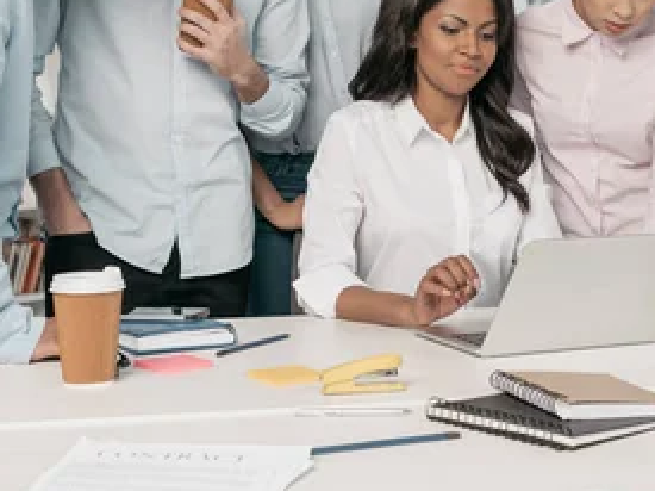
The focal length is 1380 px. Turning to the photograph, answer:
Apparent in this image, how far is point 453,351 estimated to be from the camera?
1.86m

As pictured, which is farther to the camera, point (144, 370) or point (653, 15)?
point (653, 15)

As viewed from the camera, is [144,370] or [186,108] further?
[186,108]

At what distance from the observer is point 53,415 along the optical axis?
4.91ft

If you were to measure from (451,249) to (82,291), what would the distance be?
839mm

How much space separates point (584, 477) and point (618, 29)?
4.19 ft

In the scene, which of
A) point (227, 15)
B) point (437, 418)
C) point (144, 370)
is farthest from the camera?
point (227, 15)

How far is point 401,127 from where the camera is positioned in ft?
7.57

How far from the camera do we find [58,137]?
2402mm

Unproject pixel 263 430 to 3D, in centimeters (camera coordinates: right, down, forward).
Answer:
(-7, 19, 144)

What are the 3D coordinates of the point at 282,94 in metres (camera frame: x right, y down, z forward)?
(-0.08, -0.26, 2.37)

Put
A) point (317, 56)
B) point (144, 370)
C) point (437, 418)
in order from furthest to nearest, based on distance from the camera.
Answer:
1. point (317, 56)
2. point (144, 370)
3. point (437, 418)

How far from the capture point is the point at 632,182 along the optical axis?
245 centimetres

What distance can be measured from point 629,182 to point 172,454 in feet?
4.47

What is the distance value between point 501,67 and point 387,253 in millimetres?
406

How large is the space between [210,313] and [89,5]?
1.88 feet

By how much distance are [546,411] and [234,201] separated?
1087mm

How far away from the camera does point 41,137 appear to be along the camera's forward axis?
2282mm

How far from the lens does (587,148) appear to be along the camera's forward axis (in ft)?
8.09

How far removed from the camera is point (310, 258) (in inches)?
87.4

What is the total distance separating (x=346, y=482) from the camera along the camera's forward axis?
125 cm

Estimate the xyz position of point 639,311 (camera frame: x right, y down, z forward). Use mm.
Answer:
(420, 88, 1843)

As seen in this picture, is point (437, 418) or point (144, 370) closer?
point (437, 418)
